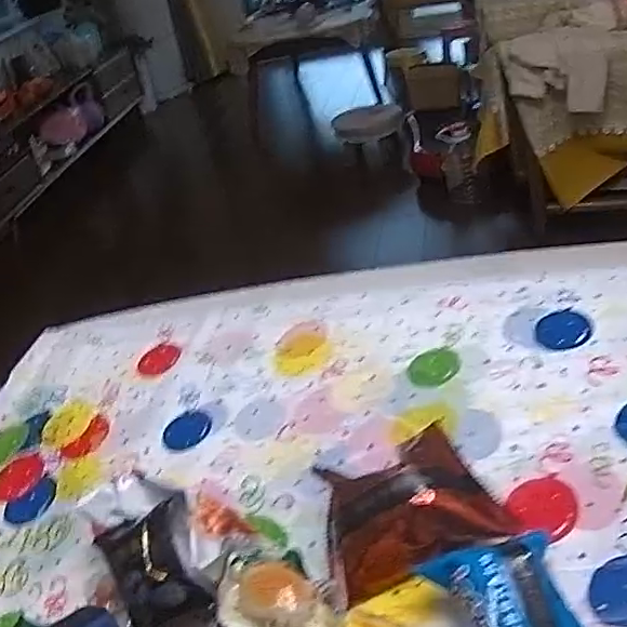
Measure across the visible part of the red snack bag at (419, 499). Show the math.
True size ≈ 8.3 cm
Endpoints: (328, 539), (473, 476)
Size in the image = √((473 − 328)² + (539 − 476)²) = 158 px
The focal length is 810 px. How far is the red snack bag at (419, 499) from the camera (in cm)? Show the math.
Distance from the camera = focal length × true size / size in the image = 810 × 8.3 / 158 = 42.6 cm
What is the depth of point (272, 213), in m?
2.745
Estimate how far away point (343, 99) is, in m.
3.633
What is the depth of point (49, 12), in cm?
364.1
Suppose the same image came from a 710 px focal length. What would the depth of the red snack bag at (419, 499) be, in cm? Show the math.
Distance from the camera = focal length × true size / size in the image = 710 × 8.3 / 158 = 37.3 cm
